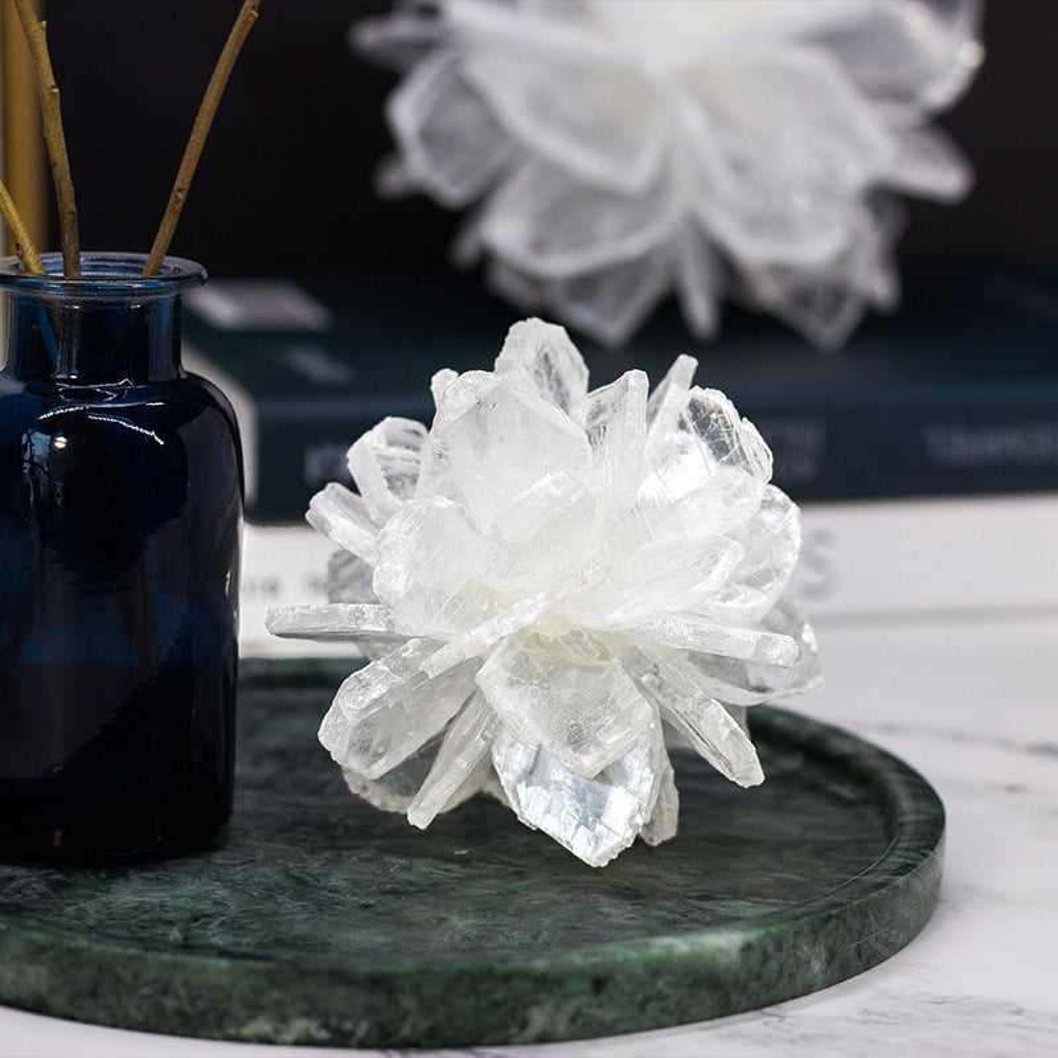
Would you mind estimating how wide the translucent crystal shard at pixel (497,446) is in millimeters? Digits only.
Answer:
34
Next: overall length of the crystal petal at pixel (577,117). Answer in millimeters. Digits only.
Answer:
75
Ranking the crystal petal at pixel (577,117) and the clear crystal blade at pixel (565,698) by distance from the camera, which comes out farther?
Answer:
crystal petal
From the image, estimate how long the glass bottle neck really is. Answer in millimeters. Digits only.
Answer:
36
